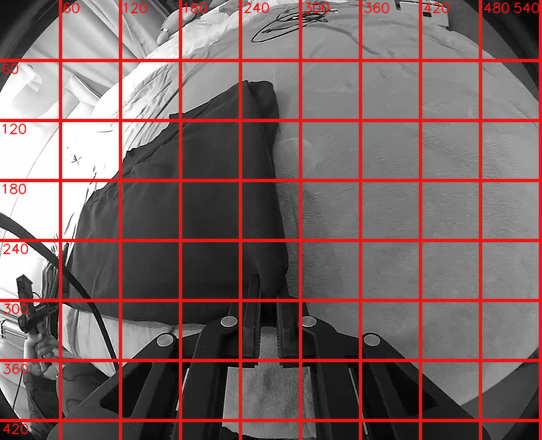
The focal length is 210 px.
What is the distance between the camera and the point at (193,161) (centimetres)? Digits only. 21.7
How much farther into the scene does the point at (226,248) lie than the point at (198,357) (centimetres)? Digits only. 10.4
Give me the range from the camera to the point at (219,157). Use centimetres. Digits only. 20.3
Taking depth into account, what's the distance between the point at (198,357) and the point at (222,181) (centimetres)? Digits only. 15.5
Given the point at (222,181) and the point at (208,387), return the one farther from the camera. point at (222,181)
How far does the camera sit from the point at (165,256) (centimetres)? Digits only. 18.5
